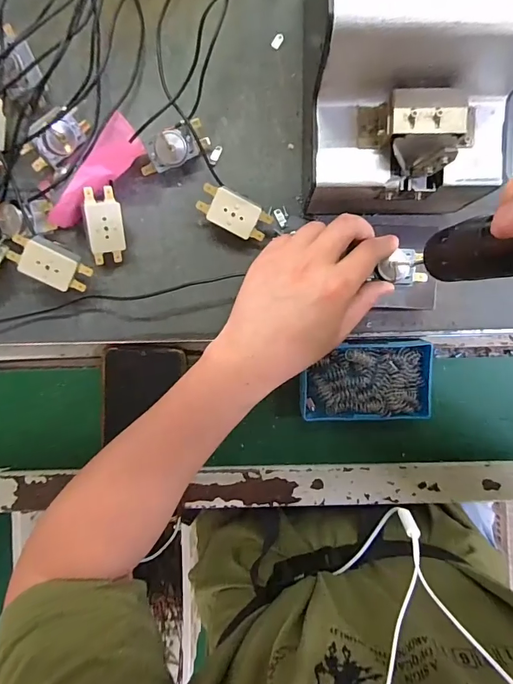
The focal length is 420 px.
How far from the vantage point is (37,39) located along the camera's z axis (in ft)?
1.108

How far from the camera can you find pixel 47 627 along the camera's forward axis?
0.256 meters

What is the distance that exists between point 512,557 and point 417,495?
64.3cm

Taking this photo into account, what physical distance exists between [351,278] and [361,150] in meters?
0.085

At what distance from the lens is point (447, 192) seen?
0.280 meters

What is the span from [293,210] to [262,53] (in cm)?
13.3

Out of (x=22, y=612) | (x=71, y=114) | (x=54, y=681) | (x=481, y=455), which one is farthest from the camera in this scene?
(x=481, y=455)

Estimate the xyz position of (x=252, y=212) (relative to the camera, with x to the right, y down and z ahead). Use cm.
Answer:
(-0.3, -10.3, 33.3)

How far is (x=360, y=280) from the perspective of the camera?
28.4 cm

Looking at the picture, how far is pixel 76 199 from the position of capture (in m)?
0.324

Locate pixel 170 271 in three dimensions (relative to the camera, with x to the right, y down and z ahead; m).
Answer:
(-0.075, -0.061, 0.364)

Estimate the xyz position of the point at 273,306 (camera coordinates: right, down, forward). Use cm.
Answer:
(1.1, -2.4, 28.2)

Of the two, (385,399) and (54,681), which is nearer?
(54,681)

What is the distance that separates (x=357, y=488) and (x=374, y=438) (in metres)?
0.051

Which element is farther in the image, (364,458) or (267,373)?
(364,458)

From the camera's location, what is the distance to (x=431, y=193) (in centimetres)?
28.6

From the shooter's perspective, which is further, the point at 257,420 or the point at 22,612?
the point at 257,420

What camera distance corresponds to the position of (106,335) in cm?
36.6

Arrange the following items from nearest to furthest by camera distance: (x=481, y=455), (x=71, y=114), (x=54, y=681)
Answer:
1. (x=54, y=681)
2. (x=71, y=114)
3. (x=481, y=455)

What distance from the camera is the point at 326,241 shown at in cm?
28.6

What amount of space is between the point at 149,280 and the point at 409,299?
0.218 m

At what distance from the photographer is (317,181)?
28.0 centimetres

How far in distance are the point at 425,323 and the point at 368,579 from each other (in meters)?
0.220
